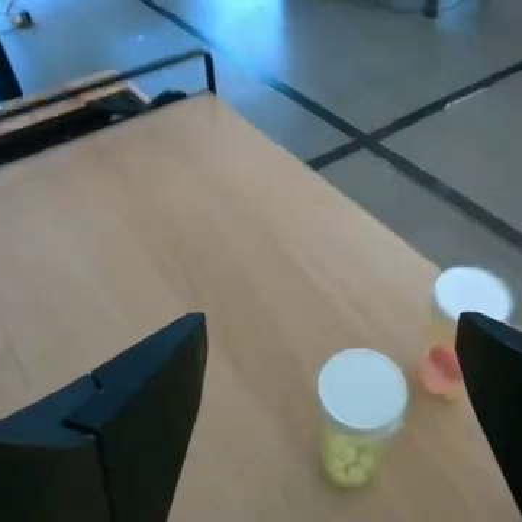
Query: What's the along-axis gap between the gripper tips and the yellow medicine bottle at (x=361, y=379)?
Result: 2.2cm
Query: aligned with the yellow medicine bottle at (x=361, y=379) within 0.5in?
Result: no
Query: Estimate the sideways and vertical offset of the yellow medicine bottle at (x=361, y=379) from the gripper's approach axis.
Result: right by 0.8cm, down by 2.8cm
